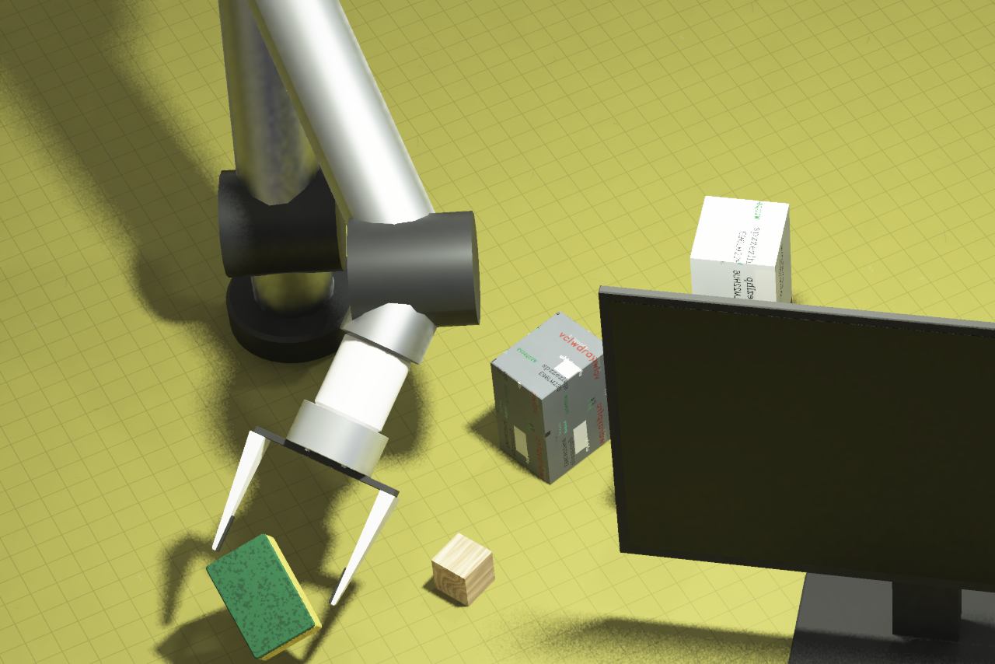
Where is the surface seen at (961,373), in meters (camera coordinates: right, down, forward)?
(0.360, 0.032, 3.053)

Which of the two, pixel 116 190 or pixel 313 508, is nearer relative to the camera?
pixel 313 508

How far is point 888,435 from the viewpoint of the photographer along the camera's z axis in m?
3.12

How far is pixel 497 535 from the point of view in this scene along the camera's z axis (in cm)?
344.1

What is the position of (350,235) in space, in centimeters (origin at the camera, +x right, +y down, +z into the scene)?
(-12.3, -8.0, 330.2)

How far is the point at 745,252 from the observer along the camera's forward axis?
11.073 feet

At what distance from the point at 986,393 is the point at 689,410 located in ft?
0.80

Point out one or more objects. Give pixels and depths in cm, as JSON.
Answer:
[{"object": "cube", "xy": [463, 569], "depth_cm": 336.8}]

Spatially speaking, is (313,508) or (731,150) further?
(731,150)

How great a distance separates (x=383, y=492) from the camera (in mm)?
3299

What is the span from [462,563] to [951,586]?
1.392ft

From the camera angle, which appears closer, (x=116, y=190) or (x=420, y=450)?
(x=420, y=450)

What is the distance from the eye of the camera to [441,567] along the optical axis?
337.5 centimetres

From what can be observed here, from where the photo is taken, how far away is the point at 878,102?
148.74 inches

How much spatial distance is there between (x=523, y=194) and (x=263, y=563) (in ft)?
1.91

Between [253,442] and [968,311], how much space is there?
695 millimetres

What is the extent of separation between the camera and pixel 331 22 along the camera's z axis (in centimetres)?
337.1

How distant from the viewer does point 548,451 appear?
344.4 cm
